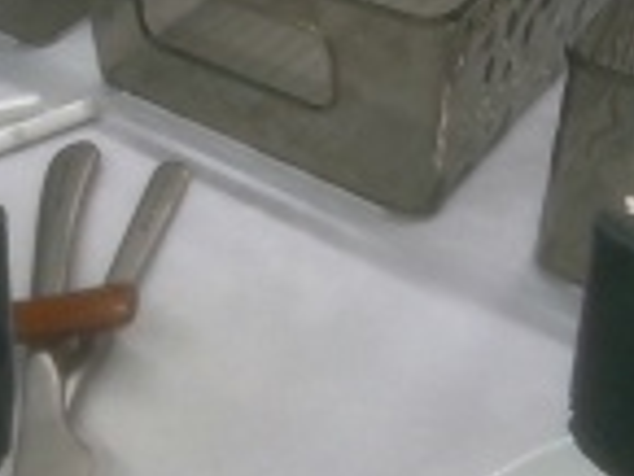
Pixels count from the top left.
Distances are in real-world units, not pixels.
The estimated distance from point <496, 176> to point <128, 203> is 13 cm.
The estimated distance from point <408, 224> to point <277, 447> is 9 cm.
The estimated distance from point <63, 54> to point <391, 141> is 16 cm.
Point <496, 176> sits 33 cm from the camera.
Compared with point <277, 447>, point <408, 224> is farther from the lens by 6 cm.
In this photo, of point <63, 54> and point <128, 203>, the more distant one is point <63, 54>.
